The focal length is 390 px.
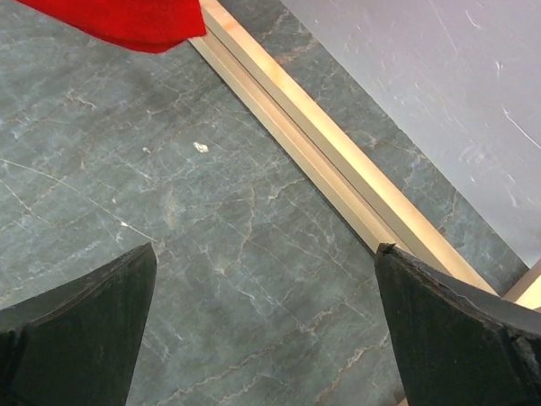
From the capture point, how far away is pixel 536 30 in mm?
231

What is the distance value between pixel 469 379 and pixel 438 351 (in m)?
0.015

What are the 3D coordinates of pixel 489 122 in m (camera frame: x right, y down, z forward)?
(0.156, -0.057, 0.277)

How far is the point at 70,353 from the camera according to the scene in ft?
0.279

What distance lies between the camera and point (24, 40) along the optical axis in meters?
0.272

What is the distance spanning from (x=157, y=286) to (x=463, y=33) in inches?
10.04

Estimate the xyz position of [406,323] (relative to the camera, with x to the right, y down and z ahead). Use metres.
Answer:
(0.041, 0.036, 0.117)

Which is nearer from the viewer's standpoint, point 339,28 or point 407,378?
point 407,378

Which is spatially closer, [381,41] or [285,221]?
[285,221]

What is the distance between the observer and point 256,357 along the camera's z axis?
0.193 m

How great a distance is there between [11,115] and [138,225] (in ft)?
0.360

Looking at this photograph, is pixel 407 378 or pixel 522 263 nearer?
pixel 407 378

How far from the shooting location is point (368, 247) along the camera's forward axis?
0.241m

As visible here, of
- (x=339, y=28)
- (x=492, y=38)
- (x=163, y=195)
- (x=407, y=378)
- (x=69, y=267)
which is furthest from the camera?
(x=339, y=28)

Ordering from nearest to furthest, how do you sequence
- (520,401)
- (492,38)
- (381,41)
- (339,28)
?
(520,401)
(492,38)
(381,41)
(339,28)

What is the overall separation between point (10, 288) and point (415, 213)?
0.685ft

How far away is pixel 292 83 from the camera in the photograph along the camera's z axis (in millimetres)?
243

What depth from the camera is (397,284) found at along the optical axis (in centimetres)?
12.5

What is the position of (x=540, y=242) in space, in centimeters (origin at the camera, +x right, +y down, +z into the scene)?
(19.6, 2.9, 28.1)

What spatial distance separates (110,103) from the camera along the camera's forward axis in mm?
257

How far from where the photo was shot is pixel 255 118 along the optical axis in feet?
0.905

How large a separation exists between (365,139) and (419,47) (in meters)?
0.081

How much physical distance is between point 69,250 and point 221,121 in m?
0.127
